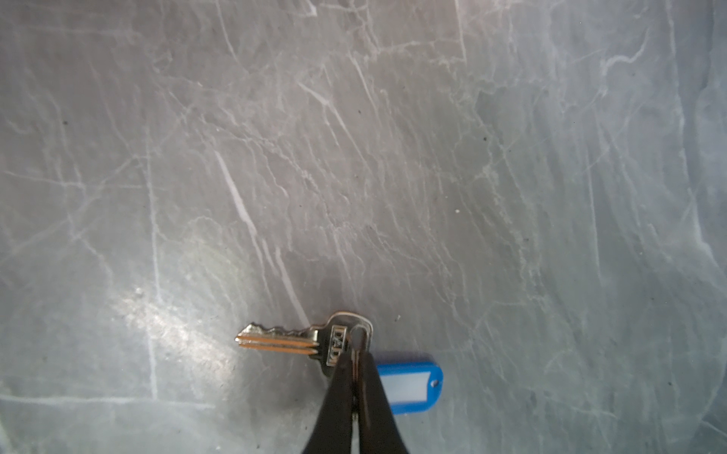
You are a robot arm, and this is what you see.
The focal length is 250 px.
Looking at point x=154, y=119 and point x=494, y=436, the camera sits closer to point x=154, y=119.
Point x=133, y=100 is at a depth of 3.6 inches.
From the lens, point x=102, y=410 is about 3.5 inches away.
distance from point x=494, y=436 to point x=133, y=100 is roughly 8.0 inches
Of point x=213, y=338 and point x=633, y=418, the camera is farther from point x=633, y=418.
Point x=579, y=172 lies at roughly 5.2 inches from the camera.
